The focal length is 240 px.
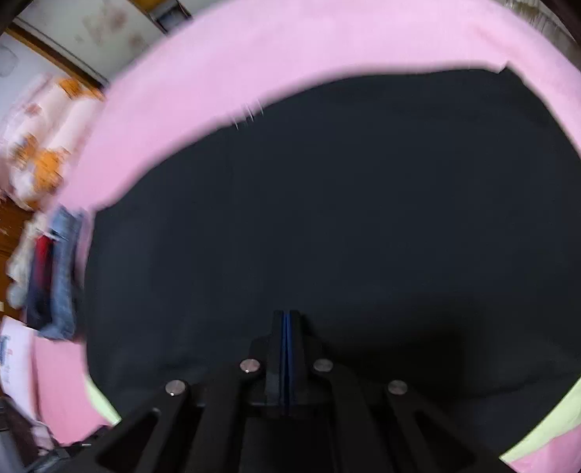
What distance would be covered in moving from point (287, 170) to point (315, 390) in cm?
14.3

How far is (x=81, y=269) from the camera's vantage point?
0.30 m

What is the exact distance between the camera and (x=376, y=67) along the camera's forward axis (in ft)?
0.66

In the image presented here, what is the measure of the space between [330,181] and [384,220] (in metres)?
0.04

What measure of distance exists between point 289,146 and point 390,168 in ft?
0.26

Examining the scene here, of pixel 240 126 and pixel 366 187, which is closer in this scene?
pixel 366 187

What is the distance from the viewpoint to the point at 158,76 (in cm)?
52.0

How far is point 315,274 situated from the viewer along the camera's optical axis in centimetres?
13.7

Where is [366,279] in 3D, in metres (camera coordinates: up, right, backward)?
(-0.023, 0.041, -0.126)

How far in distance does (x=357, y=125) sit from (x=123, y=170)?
1.345ft

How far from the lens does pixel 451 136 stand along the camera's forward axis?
137 mm

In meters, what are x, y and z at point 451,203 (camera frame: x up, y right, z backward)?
(0.022, 0.098, -0.122)

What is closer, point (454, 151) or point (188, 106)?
point (454, 151)

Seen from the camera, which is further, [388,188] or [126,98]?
[126,98]

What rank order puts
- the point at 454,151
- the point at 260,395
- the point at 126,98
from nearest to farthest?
1. the point at 260,395
2. the point at 454,151
3. the point at 126,98

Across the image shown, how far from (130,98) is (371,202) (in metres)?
0.88

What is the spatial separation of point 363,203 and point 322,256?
0.135 feet

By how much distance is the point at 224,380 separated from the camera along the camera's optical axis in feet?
0.22

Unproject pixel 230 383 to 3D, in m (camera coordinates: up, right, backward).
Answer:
(-0.047, -0.019, -0.066)

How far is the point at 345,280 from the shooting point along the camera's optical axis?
0.426 feet

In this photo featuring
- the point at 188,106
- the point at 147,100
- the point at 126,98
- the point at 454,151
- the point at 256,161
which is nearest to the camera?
the point at 454,151

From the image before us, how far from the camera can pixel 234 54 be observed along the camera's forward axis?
340 millimetres

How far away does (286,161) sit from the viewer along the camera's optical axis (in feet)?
0.57
